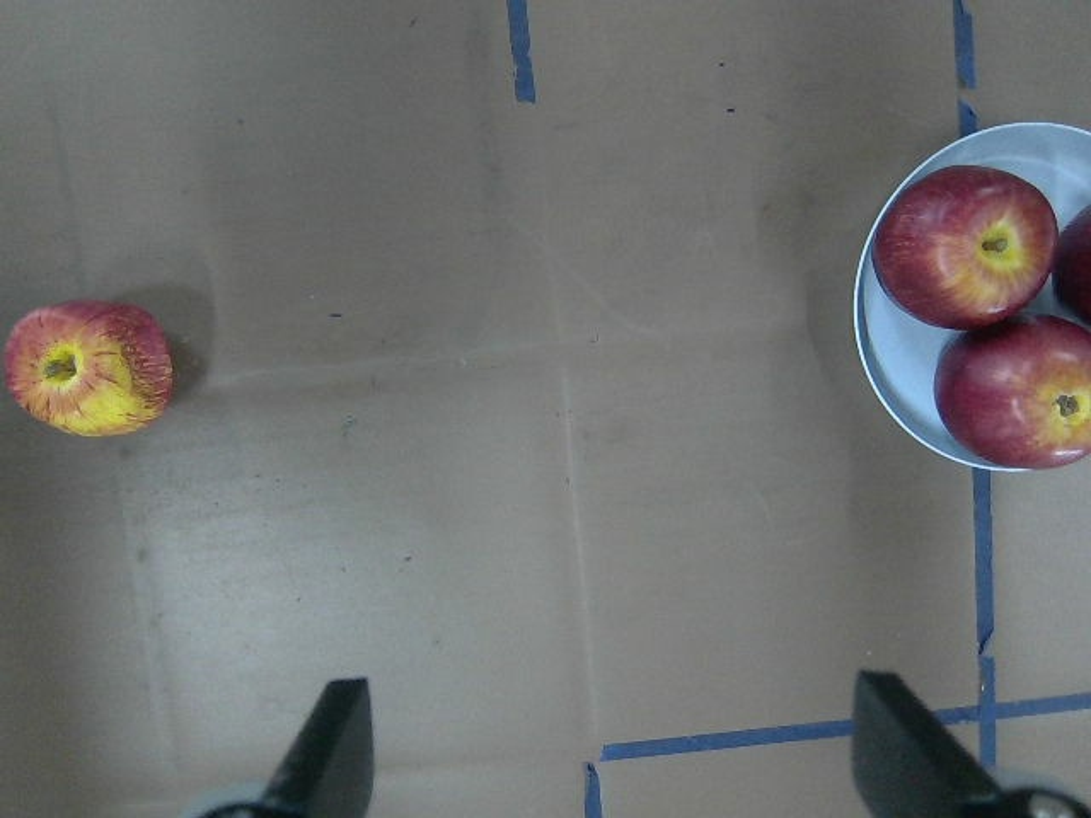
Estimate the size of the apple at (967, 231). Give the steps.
Actual size ≈ 7.5 cm
Opposite edges: (945, 326), (982, 168)
Size in pixels = √((982 − 945)² + (326 − 168)²) = 162 px
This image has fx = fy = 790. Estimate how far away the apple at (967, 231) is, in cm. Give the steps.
Distance = focal length × actual size ÷ size in pixels = 790 × 7.5 ÷ 162 = 36.6 cm
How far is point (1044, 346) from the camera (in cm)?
37.6
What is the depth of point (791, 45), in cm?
42.0
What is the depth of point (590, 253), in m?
0.43
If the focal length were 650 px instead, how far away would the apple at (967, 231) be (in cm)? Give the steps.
Distance = focal length × actual size ÷ size in pixels = 650 × 7.5 ÷ 162 = 30.1 cm
